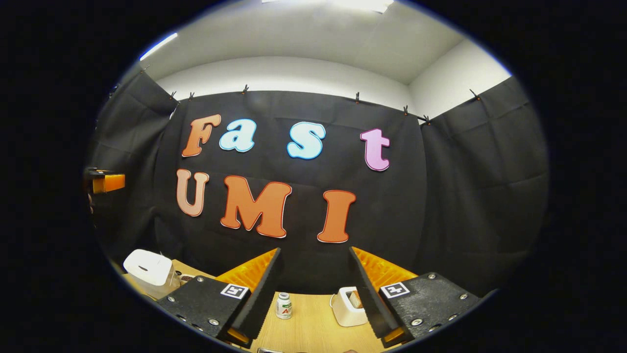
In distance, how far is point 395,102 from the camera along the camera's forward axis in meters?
1.25

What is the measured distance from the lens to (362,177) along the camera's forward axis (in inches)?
31.04

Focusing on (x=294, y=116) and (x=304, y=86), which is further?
(x=304, y=86)

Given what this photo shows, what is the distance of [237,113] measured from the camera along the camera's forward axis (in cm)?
82.3

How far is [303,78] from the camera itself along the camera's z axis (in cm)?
114.5

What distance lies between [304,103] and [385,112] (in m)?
0.56

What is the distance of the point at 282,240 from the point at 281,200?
232 mm

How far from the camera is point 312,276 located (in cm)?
67.7

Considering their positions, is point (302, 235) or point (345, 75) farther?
point (345, 75)

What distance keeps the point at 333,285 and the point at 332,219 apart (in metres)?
0.44

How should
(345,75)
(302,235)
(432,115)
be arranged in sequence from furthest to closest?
(345,75), (432,115), (302,235)

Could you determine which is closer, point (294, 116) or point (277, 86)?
point (294, 116)

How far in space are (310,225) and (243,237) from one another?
365mm

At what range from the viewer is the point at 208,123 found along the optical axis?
2.641 feet

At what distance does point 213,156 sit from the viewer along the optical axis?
767mm

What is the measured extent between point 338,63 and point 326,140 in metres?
1.35

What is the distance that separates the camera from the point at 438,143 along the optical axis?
771mm

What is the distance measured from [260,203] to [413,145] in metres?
1.01

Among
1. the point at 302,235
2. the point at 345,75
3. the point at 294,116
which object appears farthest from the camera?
the point at 345,75

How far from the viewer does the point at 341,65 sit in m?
1.28

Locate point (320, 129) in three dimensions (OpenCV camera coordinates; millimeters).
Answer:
(27, -320, 828)

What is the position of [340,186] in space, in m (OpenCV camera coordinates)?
(0.127, 0.034, 0.773)

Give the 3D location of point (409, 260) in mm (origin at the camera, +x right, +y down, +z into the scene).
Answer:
(571, 548, 702)
